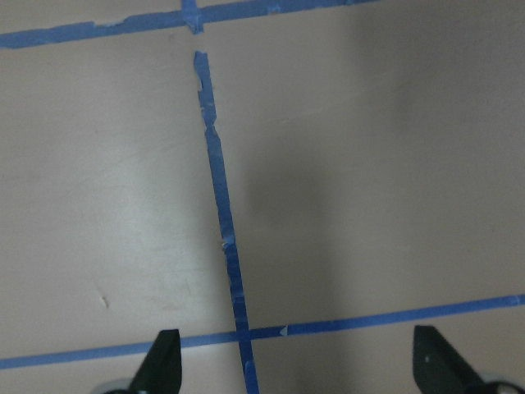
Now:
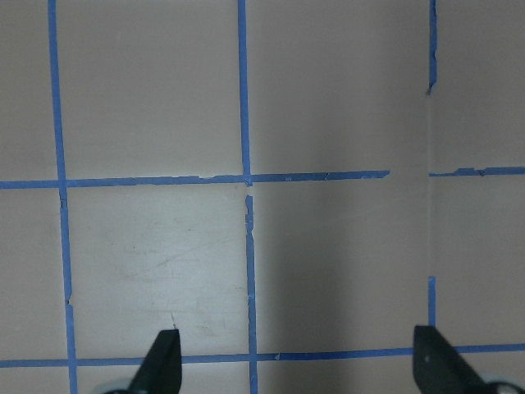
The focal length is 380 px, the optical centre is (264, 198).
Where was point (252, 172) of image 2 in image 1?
[199, 3]
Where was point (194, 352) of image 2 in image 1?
[145, 337]
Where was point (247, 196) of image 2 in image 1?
[196, 54]
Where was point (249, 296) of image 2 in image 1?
[226, 240]
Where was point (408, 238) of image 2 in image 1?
[507, 108]
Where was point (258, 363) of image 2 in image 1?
[253, 342]
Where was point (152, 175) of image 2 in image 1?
[6, 29]
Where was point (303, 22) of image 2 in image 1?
out of view
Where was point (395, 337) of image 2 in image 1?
[479, 282]
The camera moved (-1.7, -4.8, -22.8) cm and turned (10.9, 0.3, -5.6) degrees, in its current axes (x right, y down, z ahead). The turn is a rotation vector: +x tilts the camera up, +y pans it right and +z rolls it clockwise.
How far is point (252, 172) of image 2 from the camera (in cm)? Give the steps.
In image 1: (199, 3)
Lens distortion: small
With the camera's turn undone = (199, 3) rotated by (-10.9, -0.3, 5.6) degrees = (216, 82)
Shift in y = 82 − 172 = -90 px
Pixels from centre = 82 − 198 = -116 px
Depth = (focal length × move down − pixels from centre × move ahead) ÷ shift = (380 × (-4.8) − (-116) × (-22.8)) ÷ (-90) = (-1824 − 2644.8) ÷ (-90) = -4468.8 ÷ (-90) = 49.7 cm
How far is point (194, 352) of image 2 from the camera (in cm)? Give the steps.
In image 1: (145, 337)
Lens distortion: small
With the camera's turn undone = (145, 337) rotated by (-10.9, -0.3, 5.6) degrees = (114, 412)
Shift in x = 114 − 194 = -80 px
Pixels from centre = 114 − 264 = -150 px
Depth = (focal length × move right − pixels from centre × move ahead) ÷ shift = (380 × (-1.7) − (-150) × (-22.8)) ÷ (-80) = (-646 − 3420) ÷ (-80) = -4066 ÷ (-80) = 50.8 cm
